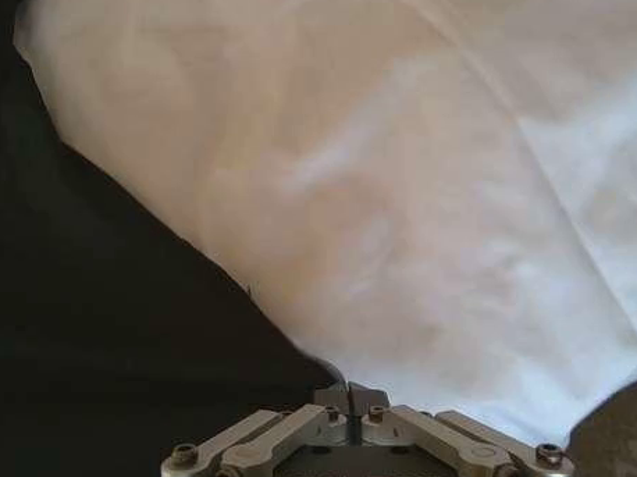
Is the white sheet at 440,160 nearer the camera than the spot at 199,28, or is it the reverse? white sheet at 440,160
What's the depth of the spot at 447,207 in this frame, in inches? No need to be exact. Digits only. 10
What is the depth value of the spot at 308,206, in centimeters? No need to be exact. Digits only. 28
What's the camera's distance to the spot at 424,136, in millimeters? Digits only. 277
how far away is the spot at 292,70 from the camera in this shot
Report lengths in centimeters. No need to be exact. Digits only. 31
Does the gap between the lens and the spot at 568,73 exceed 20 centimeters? Yep
